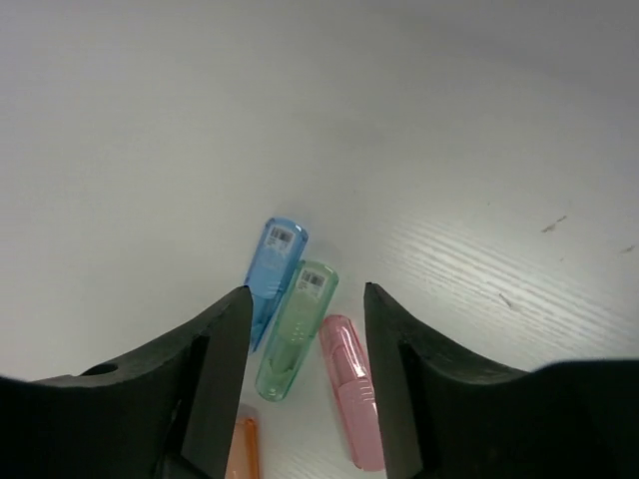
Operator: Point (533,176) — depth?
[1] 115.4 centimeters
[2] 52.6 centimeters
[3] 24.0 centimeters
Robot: 3
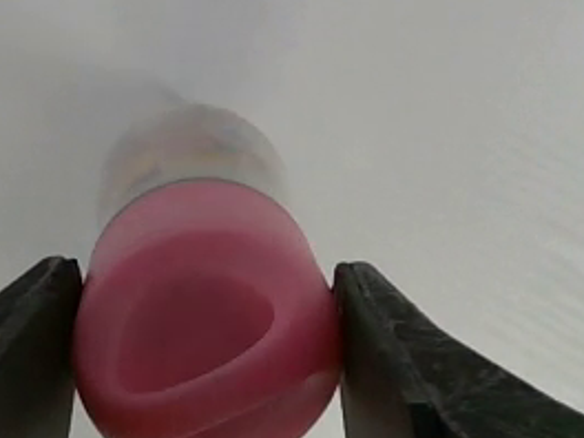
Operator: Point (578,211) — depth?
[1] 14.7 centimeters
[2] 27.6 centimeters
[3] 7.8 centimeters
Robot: 2
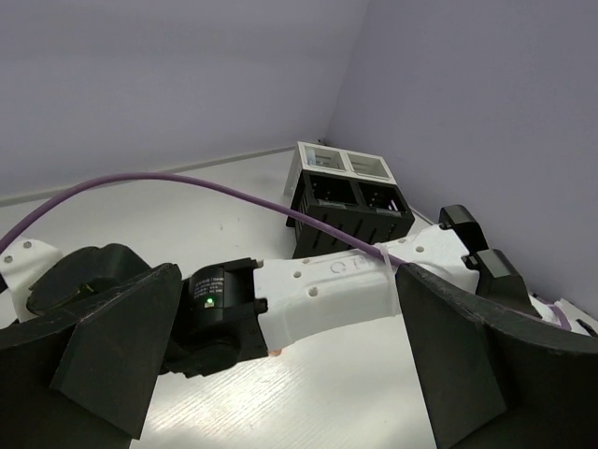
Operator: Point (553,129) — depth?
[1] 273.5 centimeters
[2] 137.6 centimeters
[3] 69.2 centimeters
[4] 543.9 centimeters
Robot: 3
